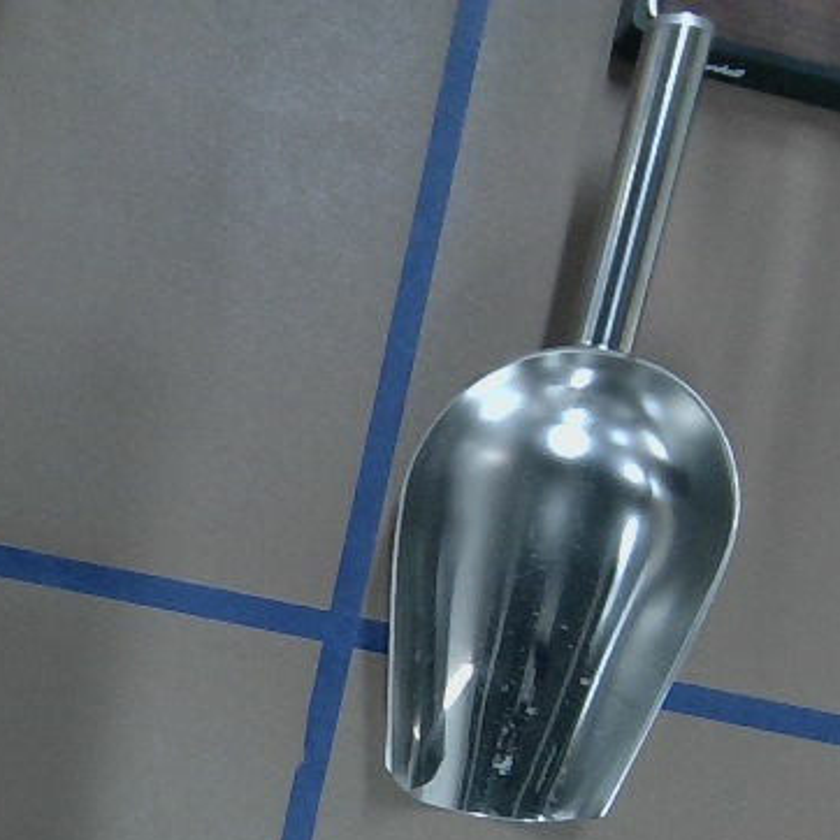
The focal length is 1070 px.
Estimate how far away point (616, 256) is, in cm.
30.4
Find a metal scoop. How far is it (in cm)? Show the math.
Position in the image: (571, 493)
Edge pixels: (489, 375), (737, 492)
Span in the image = sqrt((737 - 489)^2 + (492 - 375)^2) = 274 px
Physical span: about 7.9 cm
Depth = focal length * physical span / span in the image = 1070 * 7.9 / 274 = 30.9 cm
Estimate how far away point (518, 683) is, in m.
0.317
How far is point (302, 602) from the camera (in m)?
0.344
